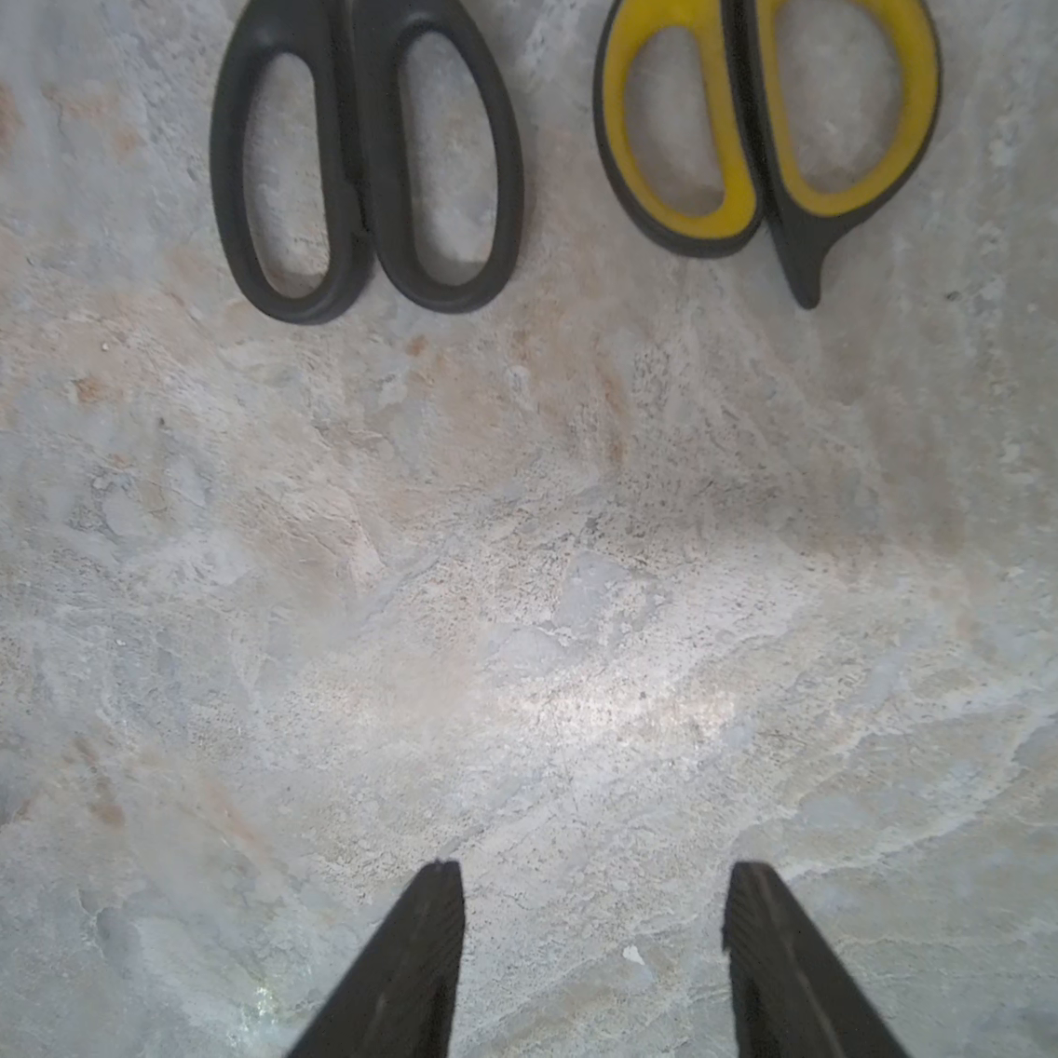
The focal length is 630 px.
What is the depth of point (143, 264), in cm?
15.9
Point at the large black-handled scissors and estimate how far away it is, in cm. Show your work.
Pixel: (300, 20)
Edge pixels: (210, 139), (514, 116)
Size in the image = √((514 - 210)² + (139 - 116)²) = 305 px
Real size ≈ 7.1 cm
Distance = focal length · real size / size in the image = 630 · 7.1 / 305 = 14.7 cm
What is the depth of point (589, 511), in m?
0.159
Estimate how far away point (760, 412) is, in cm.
14.9
